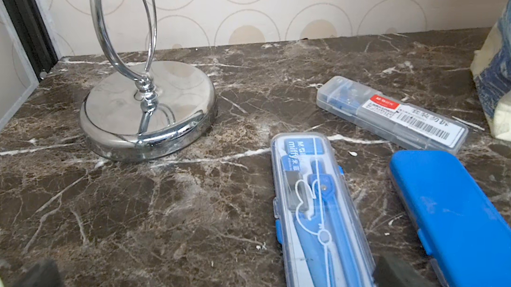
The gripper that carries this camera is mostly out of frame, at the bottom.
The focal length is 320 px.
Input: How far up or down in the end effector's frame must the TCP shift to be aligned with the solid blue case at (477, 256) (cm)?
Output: Go 7.4 centimetres down.
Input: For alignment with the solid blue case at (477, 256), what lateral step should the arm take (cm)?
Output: Approximately 15.3 centimetres right.
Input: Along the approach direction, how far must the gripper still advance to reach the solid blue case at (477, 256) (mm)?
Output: 63 millimetres from the fingertips.
